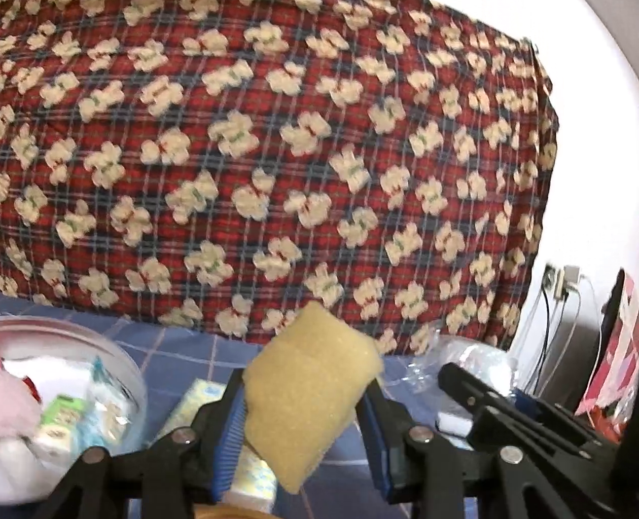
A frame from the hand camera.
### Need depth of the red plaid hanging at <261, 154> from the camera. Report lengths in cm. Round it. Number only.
45

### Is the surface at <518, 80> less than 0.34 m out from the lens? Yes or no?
no

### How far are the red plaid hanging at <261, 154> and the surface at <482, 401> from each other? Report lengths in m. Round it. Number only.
0.43

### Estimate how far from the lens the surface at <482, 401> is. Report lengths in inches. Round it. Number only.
5

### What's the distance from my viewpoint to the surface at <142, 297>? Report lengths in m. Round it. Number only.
0.45

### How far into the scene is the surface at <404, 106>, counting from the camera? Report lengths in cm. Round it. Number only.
51

